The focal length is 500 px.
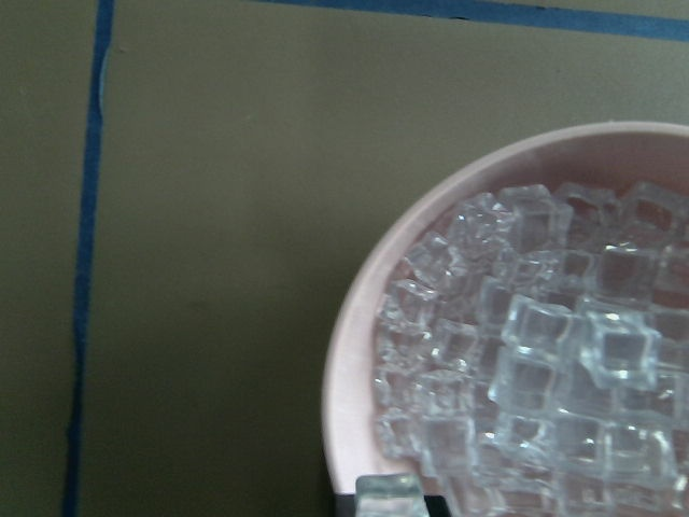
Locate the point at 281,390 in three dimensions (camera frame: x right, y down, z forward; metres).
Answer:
(-0.037, 0.076, 0.284)

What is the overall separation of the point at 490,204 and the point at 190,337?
0.18 m

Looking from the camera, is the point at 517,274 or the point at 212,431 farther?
the point at 212,431

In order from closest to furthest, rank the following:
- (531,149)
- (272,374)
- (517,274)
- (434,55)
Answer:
(531,149), (517,274), (434,55), (272,374)

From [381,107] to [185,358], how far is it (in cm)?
17.9

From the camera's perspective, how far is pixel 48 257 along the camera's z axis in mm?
292

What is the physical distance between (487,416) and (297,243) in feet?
0.43

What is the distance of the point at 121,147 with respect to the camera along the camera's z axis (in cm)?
28.2

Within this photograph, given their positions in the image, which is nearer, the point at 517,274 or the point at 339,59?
the point at 517,274

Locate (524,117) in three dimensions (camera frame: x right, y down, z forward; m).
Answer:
(0.093, -0.072, 0.258)

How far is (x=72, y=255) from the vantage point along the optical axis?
29.0 centimetres

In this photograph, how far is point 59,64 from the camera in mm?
282

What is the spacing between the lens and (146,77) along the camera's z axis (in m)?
0.28

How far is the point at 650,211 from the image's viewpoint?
20.5 cm

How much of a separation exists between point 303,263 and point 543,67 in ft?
0.53

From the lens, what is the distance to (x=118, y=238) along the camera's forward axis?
0.940ft

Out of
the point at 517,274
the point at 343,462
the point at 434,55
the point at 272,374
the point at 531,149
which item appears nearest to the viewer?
the point at 531,149

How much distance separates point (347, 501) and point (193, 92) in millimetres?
226

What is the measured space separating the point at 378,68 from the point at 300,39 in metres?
0.04

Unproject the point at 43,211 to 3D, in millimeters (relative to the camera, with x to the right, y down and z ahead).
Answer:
(-176, -26, 290)

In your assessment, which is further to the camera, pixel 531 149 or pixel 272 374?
pixel 272 374

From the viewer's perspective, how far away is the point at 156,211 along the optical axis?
283 millimetres

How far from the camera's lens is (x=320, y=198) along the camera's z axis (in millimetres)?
273
